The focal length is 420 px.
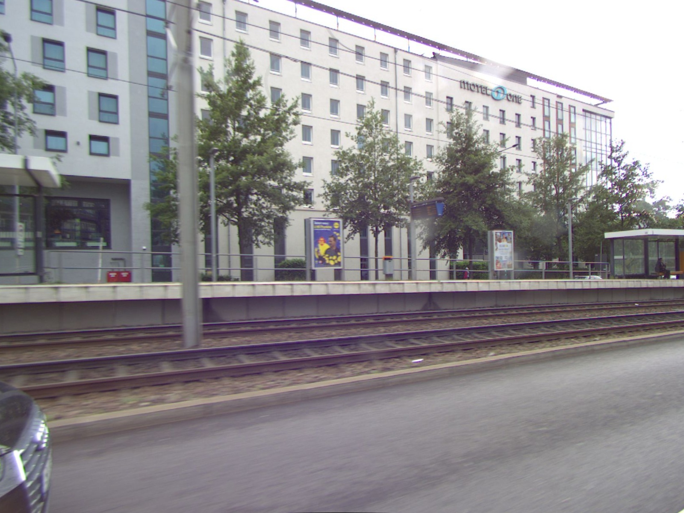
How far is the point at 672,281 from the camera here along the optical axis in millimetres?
23530

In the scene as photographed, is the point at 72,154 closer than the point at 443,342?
No

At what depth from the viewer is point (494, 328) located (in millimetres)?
10883

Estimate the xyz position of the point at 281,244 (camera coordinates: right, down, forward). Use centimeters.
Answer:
(-518, -98, 3575)

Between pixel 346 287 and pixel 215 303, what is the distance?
416 cm

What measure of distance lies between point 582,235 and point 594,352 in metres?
46.3

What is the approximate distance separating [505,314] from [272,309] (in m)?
7.58

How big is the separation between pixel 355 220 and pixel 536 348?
23157 millimetres

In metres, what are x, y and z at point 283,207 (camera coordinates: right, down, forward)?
(-4.10, -3.35, 29.67)

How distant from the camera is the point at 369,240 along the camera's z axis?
1576 inches

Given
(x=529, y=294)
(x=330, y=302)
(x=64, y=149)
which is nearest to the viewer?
(x=330, y=302)

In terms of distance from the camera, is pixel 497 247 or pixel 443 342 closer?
pixel 443 342

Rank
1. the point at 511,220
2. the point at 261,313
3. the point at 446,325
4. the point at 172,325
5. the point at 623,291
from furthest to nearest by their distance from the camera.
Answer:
the point at 511,220
the point at 623,291
the point at 261,313
the point at 446,325
the point at 172,325

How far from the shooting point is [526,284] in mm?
17934

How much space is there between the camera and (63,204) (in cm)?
2941

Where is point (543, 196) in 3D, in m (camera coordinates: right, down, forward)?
(19.14, -5.50, 39.95)

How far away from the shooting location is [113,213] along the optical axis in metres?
30.9

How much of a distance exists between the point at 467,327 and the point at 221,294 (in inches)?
278

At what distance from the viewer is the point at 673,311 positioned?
15.0 meters

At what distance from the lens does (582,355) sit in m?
6.63

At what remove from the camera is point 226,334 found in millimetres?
9669

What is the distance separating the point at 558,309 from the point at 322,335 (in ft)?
35.4

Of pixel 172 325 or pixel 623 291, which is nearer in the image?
pixel 172 325
